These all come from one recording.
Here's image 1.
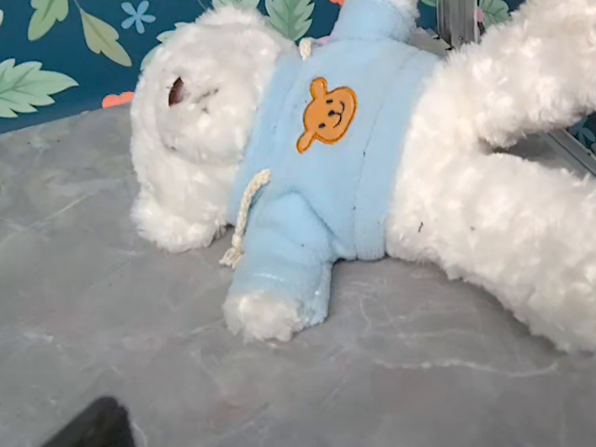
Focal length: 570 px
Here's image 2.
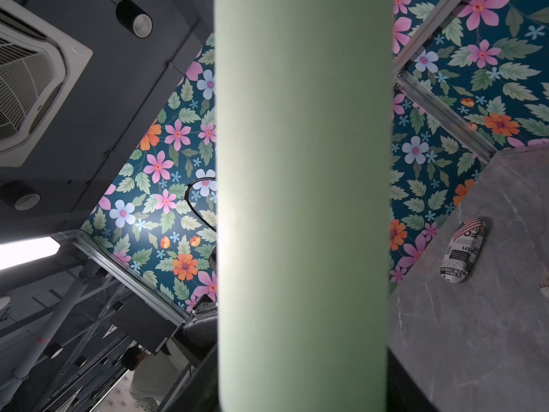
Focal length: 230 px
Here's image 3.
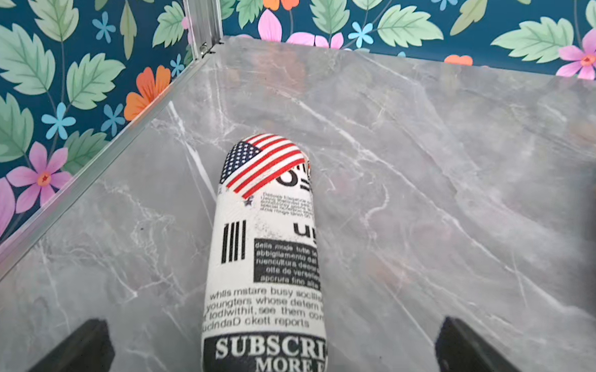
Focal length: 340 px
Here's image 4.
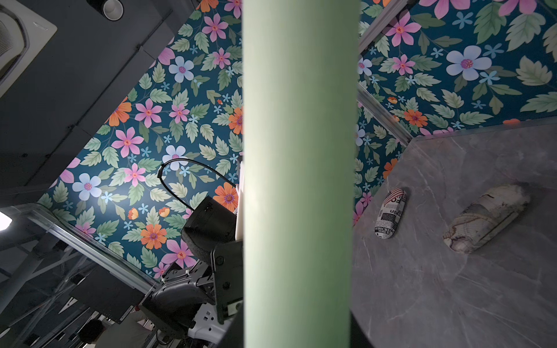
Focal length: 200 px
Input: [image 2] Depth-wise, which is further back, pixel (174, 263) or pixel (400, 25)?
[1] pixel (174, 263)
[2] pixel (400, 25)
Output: [1]
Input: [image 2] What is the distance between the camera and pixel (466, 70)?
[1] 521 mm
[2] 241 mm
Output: [1]
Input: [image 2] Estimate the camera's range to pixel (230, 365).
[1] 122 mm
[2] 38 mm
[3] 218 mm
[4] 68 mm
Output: [4]
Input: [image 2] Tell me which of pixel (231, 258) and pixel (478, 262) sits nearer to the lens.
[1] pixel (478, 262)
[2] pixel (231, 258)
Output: [2]
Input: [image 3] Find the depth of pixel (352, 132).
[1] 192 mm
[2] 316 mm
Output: [2]
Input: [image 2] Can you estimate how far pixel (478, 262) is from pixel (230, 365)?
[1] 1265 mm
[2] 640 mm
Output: [2]
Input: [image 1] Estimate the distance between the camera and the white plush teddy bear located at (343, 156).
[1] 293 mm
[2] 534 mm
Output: [1]
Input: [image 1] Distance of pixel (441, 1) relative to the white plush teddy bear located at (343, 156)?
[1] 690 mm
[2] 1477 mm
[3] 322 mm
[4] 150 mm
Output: [3]
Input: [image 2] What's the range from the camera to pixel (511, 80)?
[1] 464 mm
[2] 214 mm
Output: [1]
